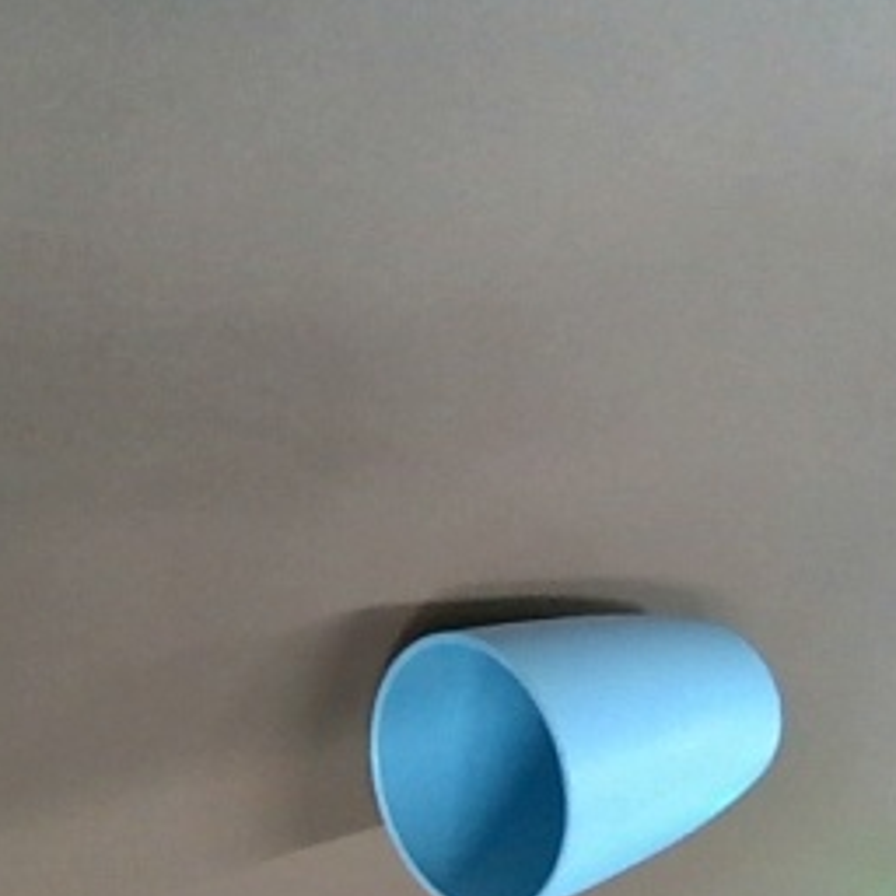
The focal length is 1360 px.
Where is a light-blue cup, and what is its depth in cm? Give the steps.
Position in the image: (509, 775)
Endpoints: (385, 824), (745, 644)
Size in the image = √((745 − 385)² + (824 − 644)²) = 402 px
Physical size ≈ 11.7 cm
Depth = focal length × physical size / size in the image = 1360 × 11.7 / 402 = 39.6 cm
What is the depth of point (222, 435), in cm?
30.8
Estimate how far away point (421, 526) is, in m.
0.358
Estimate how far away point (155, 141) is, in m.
0.265
